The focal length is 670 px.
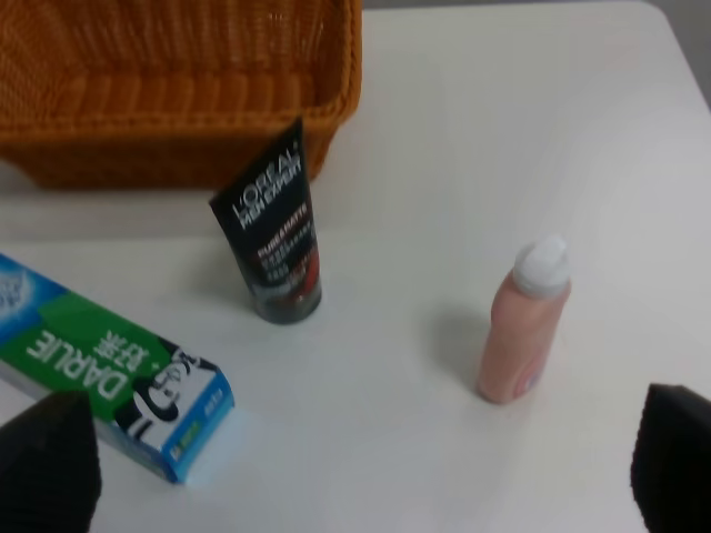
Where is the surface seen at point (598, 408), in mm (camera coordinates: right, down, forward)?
(149, 84, 409)

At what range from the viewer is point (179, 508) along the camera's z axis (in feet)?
1.26

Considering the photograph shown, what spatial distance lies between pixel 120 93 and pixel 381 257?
0.28m

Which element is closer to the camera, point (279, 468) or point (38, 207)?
point (279, 468)

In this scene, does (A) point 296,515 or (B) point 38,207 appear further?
(B) point 38,207

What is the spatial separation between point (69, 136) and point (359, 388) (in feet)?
0.82

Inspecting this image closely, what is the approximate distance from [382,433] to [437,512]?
55mm

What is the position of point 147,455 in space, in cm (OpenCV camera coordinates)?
(-11.5, 10.4, 37.7)

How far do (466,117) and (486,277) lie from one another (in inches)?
6.79

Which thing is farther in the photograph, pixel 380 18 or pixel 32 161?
pixel 380 18

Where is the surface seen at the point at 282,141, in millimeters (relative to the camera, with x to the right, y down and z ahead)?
(-39, -72, 373)

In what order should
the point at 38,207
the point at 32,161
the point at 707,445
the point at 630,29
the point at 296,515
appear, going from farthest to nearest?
the point at 630,29 > the point at 38,207 > the point at 32,161 > the point at 296,515 > the point at 707,445

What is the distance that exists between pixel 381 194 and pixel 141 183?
0.19 metres

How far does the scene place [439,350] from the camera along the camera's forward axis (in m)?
0.44

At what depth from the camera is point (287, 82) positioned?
58.6cm

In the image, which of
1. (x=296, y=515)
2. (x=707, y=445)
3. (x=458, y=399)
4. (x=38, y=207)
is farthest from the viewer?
(x=38, y=207)

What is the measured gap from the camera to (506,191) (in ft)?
1.72

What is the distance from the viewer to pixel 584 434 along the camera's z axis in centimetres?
39.9

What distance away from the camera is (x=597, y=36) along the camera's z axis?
2.092ft

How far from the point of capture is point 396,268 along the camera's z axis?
48.2cm

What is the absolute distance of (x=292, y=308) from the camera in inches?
17.32

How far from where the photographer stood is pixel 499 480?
385mm

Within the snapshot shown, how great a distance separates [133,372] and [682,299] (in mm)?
357
